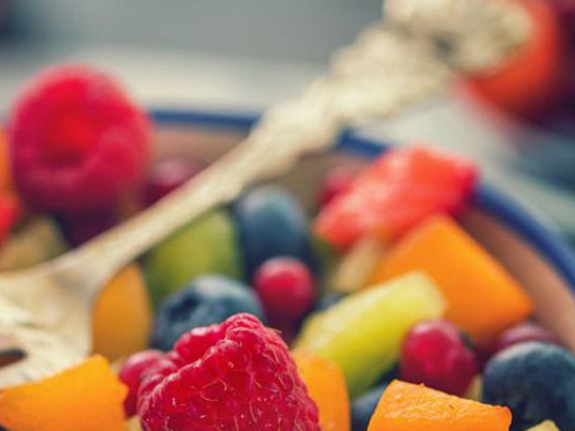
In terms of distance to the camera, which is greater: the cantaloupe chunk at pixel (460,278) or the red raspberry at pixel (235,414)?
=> Probably the cantaloupe chunk.
